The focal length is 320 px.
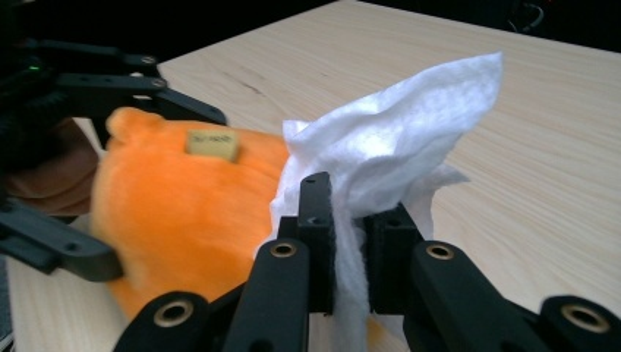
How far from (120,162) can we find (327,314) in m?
0.10

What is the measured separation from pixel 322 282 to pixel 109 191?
9.5cm

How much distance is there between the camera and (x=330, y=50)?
0.45 m

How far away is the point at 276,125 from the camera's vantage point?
324 mm

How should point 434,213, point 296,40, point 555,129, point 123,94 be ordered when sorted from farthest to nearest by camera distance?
point 296,40 > point 555,129 > point 434,213 > point 123,94

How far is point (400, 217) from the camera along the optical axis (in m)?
0.08

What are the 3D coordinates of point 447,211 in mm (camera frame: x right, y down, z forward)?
(97, 25, 223)

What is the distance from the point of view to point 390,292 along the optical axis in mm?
77

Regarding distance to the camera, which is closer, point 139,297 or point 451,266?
point 451,266

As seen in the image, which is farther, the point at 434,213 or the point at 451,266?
the point at 434,213

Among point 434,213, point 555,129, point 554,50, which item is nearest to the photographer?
point 434,213

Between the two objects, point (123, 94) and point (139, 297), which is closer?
point (139, 297)

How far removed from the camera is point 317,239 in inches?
2.86

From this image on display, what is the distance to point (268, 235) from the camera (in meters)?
0.10

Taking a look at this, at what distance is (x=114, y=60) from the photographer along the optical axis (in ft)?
0.56

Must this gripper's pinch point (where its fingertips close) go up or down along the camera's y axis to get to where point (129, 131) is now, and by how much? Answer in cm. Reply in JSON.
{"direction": "up", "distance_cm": 2.6}

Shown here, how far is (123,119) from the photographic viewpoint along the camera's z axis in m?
0.14

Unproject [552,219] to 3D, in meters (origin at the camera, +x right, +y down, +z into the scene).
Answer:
(0.162, 0.029, 0.210)

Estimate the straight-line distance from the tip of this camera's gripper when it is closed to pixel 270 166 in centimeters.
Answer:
2.6

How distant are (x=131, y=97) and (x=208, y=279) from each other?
11.3 cm

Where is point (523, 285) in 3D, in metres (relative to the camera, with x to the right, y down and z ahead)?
(0.122, 0.062, 0.180)

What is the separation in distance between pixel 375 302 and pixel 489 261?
0.490ft

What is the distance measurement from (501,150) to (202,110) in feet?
0.78

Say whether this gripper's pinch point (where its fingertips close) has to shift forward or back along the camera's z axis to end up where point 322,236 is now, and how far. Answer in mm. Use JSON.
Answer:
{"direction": "back", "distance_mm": 40}

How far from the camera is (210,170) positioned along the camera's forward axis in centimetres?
10.8

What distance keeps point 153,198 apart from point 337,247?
61mm

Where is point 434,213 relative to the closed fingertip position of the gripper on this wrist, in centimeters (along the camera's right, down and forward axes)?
(7.9, 2.0, 11.1)
